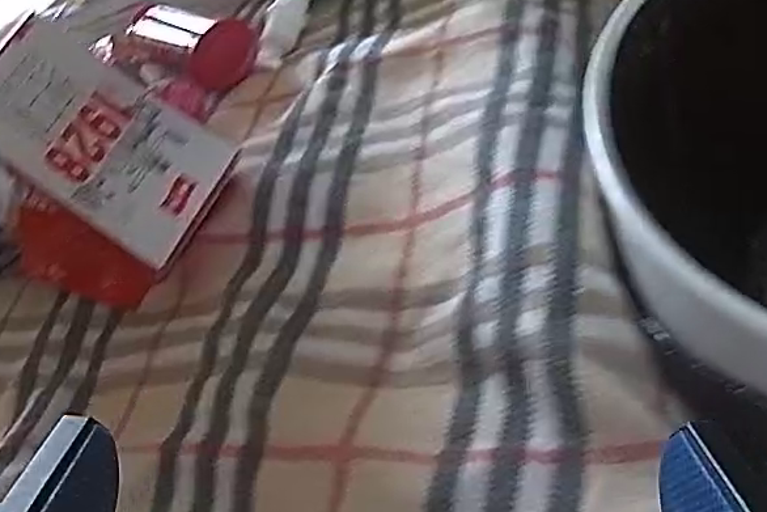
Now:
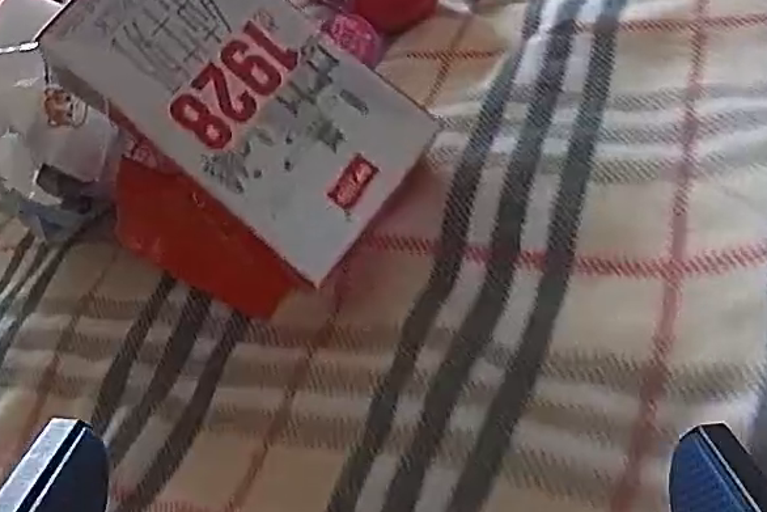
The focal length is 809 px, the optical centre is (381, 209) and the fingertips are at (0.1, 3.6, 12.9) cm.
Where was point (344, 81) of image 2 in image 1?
[166, 125]
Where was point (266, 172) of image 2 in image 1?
[116, 194]
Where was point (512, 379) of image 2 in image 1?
[298, 312]
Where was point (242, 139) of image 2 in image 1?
[98, 174]
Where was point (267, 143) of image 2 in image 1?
[116, 174]
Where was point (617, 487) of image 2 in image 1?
[371, 371]
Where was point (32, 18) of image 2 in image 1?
out of view
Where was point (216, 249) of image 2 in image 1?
[96, 264]
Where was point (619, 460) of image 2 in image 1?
[374, 353]
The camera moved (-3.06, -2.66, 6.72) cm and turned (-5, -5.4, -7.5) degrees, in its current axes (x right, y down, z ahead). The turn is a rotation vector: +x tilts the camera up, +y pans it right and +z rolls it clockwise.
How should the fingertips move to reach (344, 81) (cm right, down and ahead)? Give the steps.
Same point in image 1: (166, 125)
Lens distortion: too large to triangulate
Depth ≈ 18.5 cm
Right of the camera = (x - centre x) * depth / focal length = (344 - 381) * 18.5 / 809 = -0.8 cm
Down from the camera = (y - centre y) * depth / focal length = (81 - 209) * 18.5 / 809 = -2.9 cm
From the fingertips = (right, down, depth) - fingertips = (-0.8, -2.9, 18.5) - (0.1, 3.6, 12.9) = (-0.9, -6.5, 5.6) cm
Between the fingers? no
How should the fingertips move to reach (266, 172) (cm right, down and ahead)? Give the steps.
Same point in image 1: (116, 194)
Lens distortion: small
With the camera's turn undone = (116, 194) rotated by (5, 5.4, 7.5) degrees = (205, 96)
Parallax in y = 96 - 172 = -76 px
Pixels from centre = 96 - 209 = -113 px
Depth = (focal length * move down - pixels from centre * move ahead) / parallax = (809 * (-2.66) - (-113) * 6.72) / (-76) = (-2151.94 - (-759.36)) / (-76) = -1392.58 / (-76) = 18.3 cm
Right of the camera = (x - centre x) * depth / focal length = (266 - 381) * 18.3 / 809 = -2.6 cm
Down from the camera = (y - centre y) * depth / focal length = (172 - 209) * 18.3 / 809 = -0.8 cm
From the fingertips = (right, down, depth) - fingertips = (-2.6, -0.8, 18.3) - (0.1, 3.6, 12.9) = (-2.7, -4.4, 5.4) cm
Between the fingers? no
